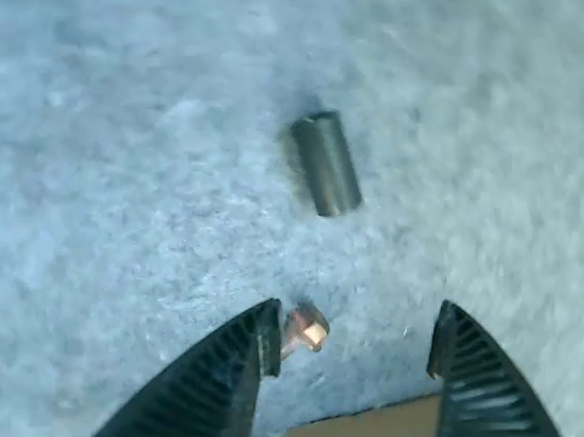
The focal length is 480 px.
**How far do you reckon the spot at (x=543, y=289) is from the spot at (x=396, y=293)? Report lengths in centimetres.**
Roughly 7.3 centimetres in a straight line.

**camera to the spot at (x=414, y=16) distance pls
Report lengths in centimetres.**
Close to 16.9 centimetres.

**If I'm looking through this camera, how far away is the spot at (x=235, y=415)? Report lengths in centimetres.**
9.2 centimetres, roughly.

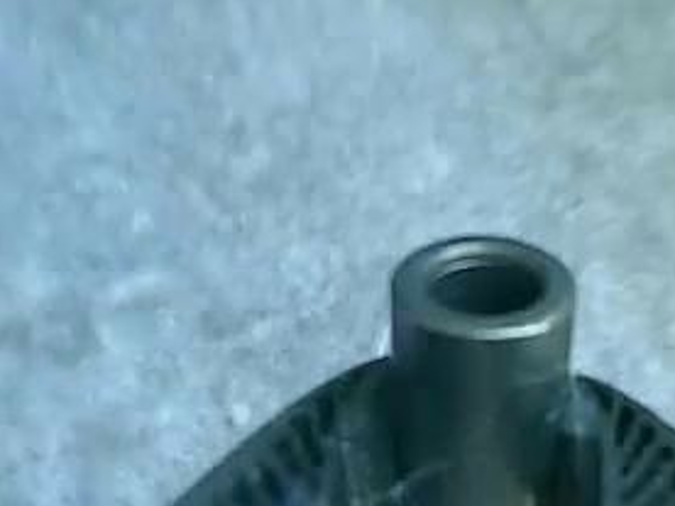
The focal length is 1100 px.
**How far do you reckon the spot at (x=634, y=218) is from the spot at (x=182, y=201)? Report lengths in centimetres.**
Roughly 10.6 centimetres in a straight line.

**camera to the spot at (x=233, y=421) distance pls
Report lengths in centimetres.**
Close to 26.0 centimetres.

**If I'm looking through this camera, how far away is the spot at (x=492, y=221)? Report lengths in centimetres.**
25.9 centimetres, roughly.

